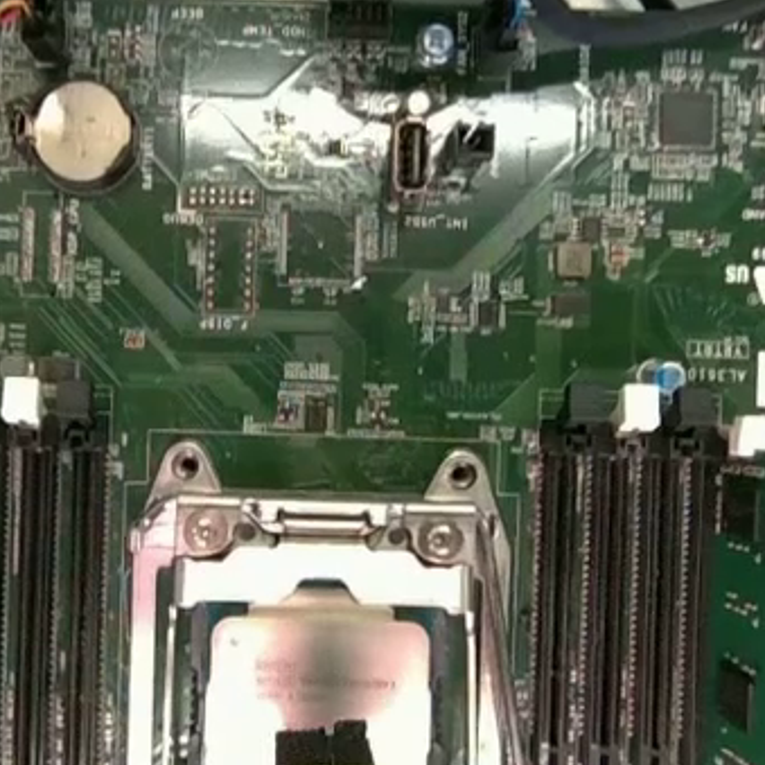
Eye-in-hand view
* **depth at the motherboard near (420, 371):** 182 millimetres
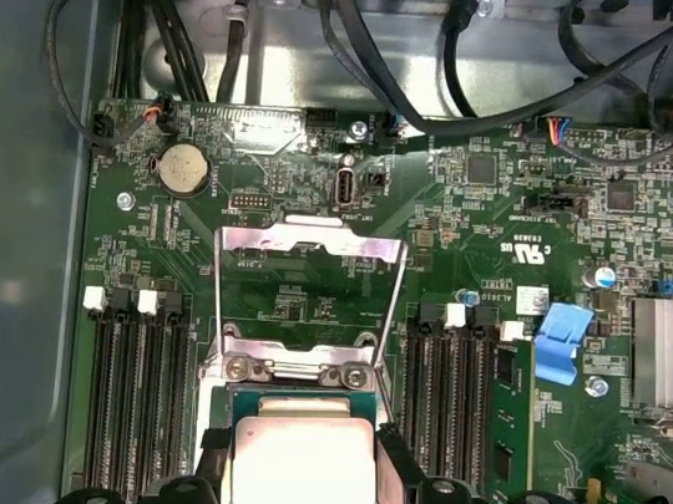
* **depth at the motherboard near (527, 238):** 201 millimetres
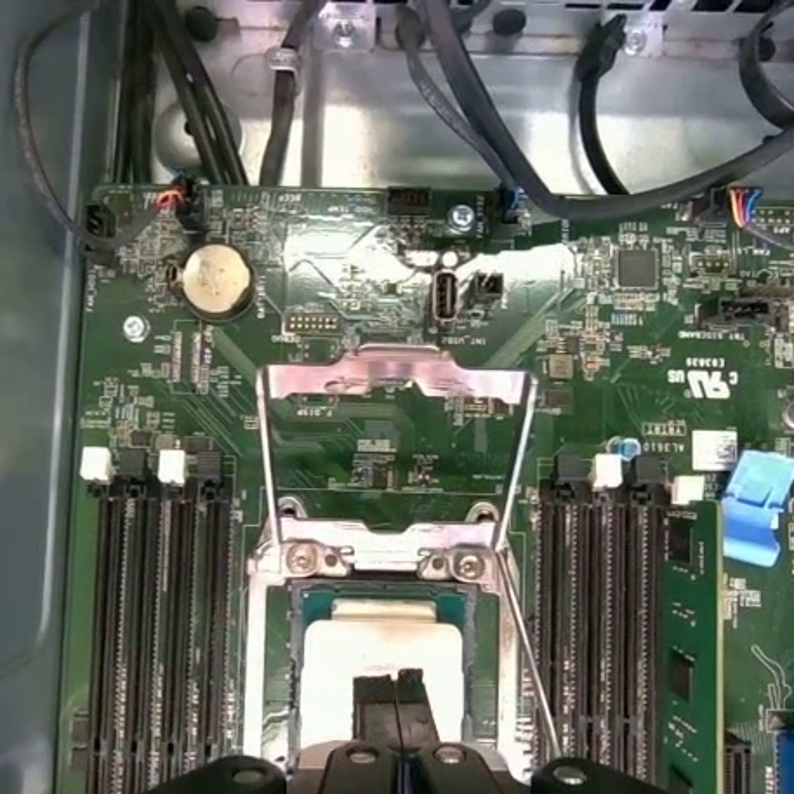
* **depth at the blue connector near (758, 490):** 191 millimetres
